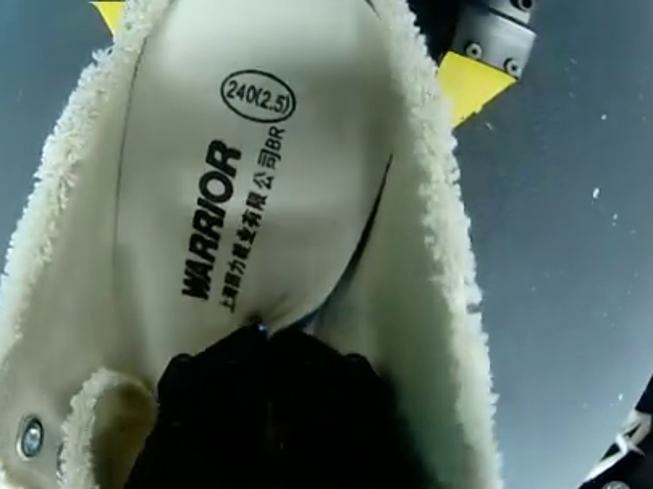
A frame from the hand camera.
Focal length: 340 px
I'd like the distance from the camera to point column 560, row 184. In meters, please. About 0.10 meters from the camera.
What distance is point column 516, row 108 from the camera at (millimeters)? The depth is 96 millimeters.
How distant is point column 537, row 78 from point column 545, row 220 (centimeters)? Close to 5 centimeters.
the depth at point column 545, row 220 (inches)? It's roughly 4 inches from the lens.
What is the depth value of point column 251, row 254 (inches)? The camera is 4 inches from point column 251, row 254.
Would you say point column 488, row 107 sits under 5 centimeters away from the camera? No.
